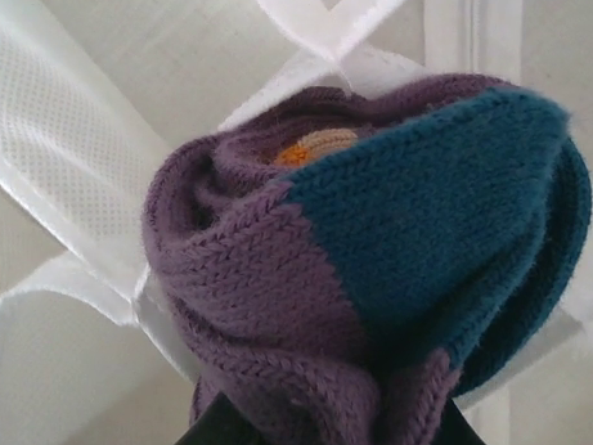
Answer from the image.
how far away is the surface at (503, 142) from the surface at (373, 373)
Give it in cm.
Best guess: 4.0 cm.
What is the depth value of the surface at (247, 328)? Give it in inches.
That's 2.9 in.
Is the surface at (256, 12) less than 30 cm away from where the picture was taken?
Yes
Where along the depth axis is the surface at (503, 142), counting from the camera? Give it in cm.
Roughly 6.8 cm from the viewpoint.
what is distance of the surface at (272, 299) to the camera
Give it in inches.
Approximately 2.9 in.
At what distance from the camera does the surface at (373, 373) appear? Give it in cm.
About 7.9 cm.
